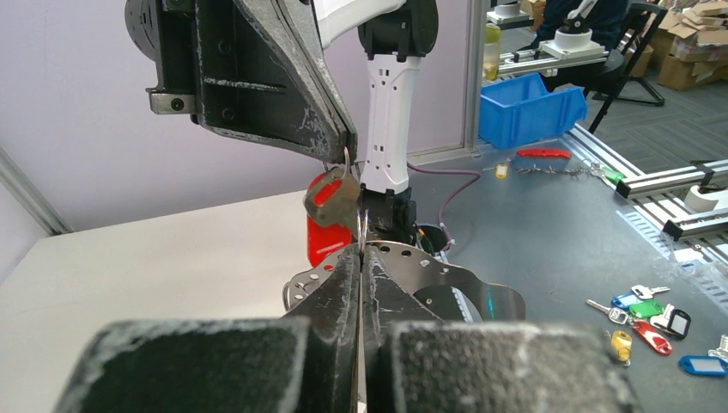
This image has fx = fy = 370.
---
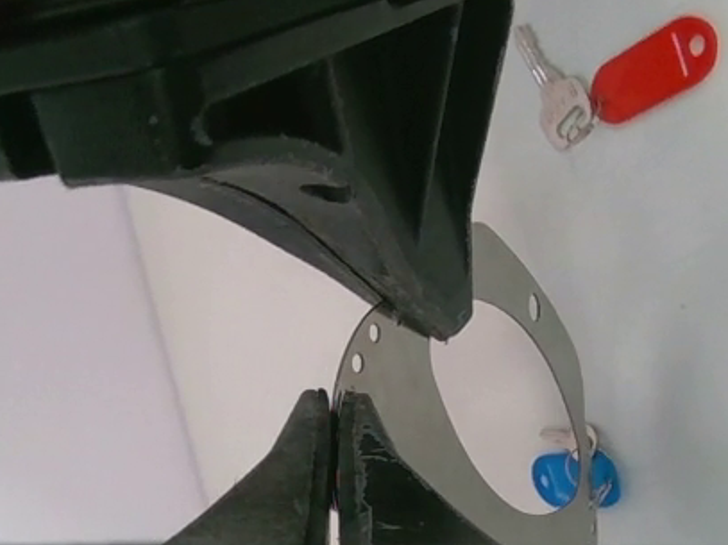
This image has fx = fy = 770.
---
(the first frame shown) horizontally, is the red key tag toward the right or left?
right

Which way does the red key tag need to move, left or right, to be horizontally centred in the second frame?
left

